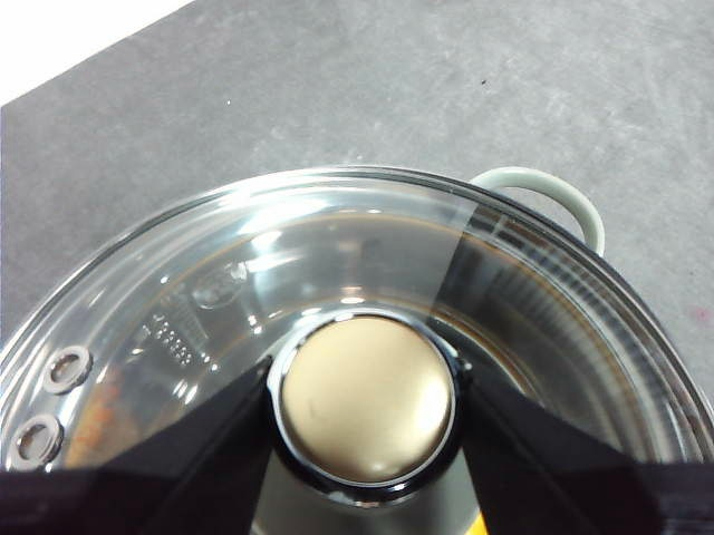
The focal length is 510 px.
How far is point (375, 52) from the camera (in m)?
0.48
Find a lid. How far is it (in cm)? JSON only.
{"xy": [249, 273], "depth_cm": 21.8}
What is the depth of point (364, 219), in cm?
22.6
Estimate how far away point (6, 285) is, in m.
0.35
